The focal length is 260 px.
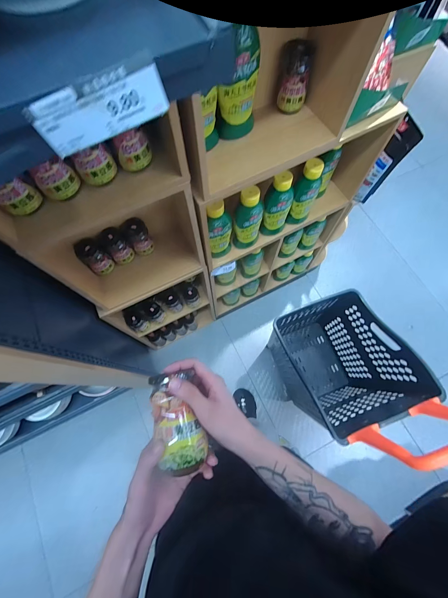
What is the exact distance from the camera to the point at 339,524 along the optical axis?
1.018ft

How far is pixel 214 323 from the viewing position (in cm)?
157.8

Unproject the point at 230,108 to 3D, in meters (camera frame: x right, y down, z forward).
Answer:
(0.013, -0.424, 0.581)

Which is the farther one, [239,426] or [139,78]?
[239,426]

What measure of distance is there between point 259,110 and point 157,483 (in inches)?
31.81

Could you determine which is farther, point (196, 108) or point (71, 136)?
point (196, 108)

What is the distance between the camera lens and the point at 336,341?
1.369 metres

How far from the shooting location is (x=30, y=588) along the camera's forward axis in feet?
5.254

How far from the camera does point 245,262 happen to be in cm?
110.6

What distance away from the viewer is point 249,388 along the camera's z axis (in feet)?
4.706

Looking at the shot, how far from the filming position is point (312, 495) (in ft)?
1.060

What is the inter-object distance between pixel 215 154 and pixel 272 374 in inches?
46.39

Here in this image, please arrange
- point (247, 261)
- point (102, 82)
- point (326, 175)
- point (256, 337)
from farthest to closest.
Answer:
1. point (256, 337)
2. point (247, 261)
3. point (326, 175)
4. point (102, 82)

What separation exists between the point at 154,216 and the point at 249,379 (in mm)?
981

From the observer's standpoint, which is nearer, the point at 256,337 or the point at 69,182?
the point at 69,182

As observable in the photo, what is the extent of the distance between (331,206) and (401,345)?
0.575 metres

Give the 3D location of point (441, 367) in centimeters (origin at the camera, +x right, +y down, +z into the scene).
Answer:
(128.6, 40.5, 154.5)

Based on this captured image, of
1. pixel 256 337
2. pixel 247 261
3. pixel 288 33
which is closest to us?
pixel 288 33

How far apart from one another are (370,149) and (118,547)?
1.127 meters

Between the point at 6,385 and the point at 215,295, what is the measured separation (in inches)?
31.57

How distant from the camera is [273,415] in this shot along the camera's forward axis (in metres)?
1.415

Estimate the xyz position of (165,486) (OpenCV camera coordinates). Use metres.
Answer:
(-0.078, 0.252, 0.352)

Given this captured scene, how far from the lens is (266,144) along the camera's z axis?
2.161ft
